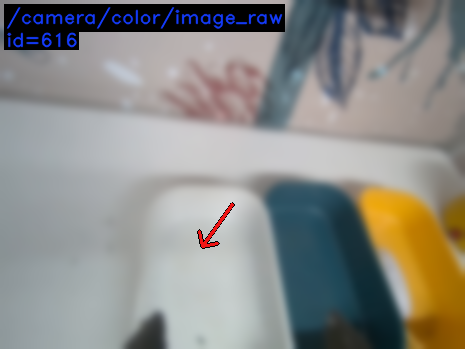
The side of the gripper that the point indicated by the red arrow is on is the left.
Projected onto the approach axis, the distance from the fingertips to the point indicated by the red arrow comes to 8.0 inches.
